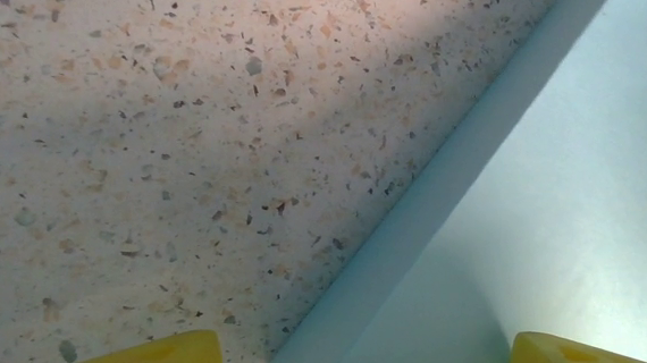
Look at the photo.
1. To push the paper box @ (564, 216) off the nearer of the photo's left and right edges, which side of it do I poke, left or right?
Left
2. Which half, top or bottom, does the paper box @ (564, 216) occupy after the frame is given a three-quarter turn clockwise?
Top
